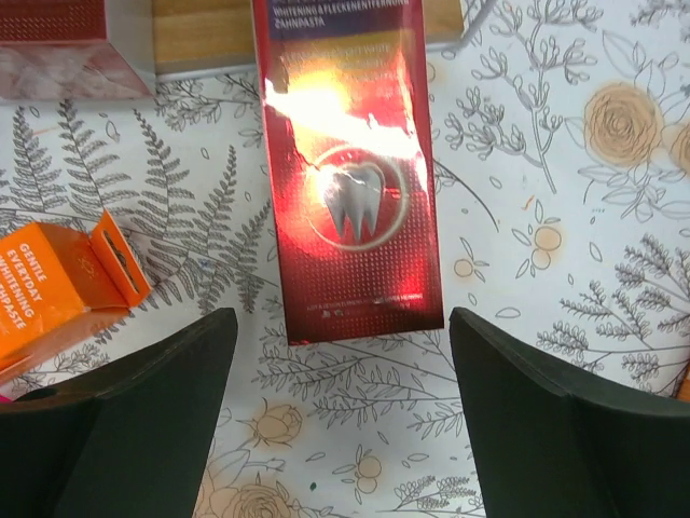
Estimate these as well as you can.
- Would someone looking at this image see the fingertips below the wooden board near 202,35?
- Yes.
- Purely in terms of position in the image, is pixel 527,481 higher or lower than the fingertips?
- Lower.
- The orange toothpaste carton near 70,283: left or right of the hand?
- Left.
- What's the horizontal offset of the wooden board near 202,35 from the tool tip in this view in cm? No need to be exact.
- 6 centimeters to the left.
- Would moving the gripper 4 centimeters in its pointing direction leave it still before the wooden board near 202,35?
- Yes.
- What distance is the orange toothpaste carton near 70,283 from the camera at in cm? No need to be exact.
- 14 centimeters.
